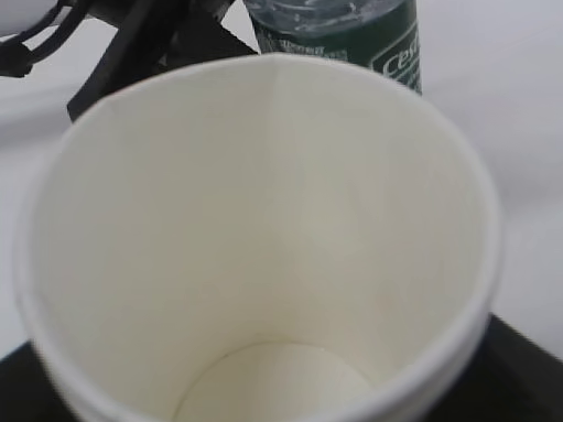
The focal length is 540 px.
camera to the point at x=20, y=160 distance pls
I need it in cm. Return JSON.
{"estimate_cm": 35}
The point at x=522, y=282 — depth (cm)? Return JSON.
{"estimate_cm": 22}
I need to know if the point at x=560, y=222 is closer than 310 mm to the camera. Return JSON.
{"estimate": true}
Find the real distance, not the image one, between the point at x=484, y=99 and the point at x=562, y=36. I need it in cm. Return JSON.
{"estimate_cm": 10}
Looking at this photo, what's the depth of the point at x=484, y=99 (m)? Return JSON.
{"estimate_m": 0.33}
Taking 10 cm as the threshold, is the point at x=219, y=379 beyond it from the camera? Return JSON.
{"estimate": true}
